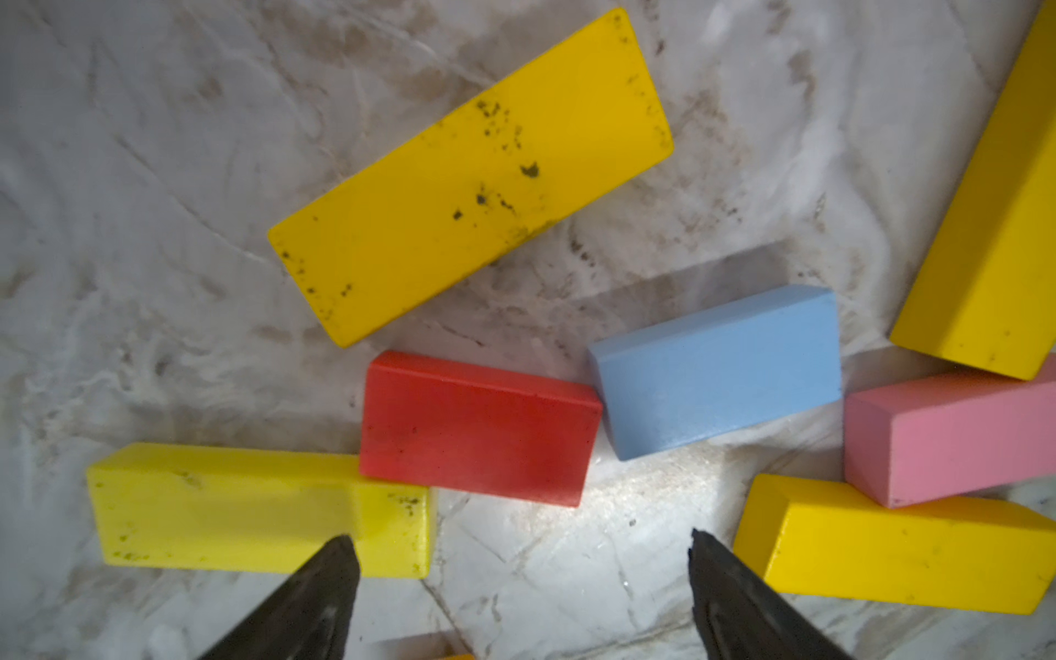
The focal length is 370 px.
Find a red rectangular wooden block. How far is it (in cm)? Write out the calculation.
Pixel: (479, 427)
Edge pixels: (363, 411), (593, 446)
Span in the image = √((593 - 363)² + (446 - 411)²) = 233 px
True span ≈ 6.1 cm
Depth = focal length · true span / span in the image = 370 · 6.1 / 233 = 9.7 cm
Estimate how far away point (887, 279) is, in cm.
10.7
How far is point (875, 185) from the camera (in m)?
0.102
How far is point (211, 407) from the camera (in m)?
0.110
